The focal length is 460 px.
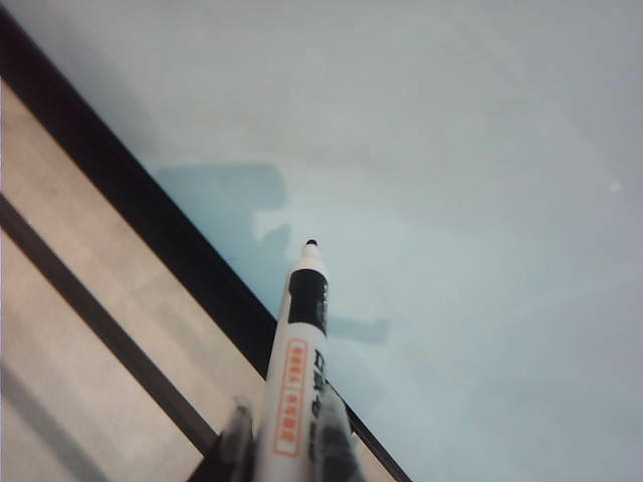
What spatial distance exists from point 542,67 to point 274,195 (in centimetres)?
23.8

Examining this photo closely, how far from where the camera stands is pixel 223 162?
334 mm

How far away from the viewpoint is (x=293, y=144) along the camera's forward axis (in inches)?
13.55

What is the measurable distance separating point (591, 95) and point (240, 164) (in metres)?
0.283

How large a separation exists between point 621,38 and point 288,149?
269 millimetres

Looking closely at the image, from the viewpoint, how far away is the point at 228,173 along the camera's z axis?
0.332m

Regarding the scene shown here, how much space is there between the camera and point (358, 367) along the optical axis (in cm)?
31.3

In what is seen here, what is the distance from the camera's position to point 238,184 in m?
0.331

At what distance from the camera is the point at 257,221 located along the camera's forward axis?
326mm

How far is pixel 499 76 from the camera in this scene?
38.5cm

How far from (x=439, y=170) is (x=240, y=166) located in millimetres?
166

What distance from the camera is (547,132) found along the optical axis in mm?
387

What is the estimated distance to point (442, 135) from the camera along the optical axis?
391mm

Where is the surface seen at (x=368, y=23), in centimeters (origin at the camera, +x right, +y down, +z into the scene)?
(3.4, -18.2, 38.6)

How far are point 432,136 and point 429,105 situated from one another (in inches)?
1.09

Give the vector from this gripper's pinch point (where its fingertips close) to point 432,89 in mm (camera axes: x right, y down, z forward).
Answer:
(100, -167, 300)

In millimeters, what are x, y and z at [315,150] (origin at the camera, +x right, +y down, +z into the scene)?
(-9, -68, 348)

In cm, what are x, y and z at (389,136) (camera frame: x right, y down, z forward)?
(5.2, -8.6, 37.9)

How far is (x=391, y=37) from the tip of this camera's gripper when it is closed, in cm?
36.5

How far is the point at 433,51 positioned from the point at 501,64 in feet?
0.188
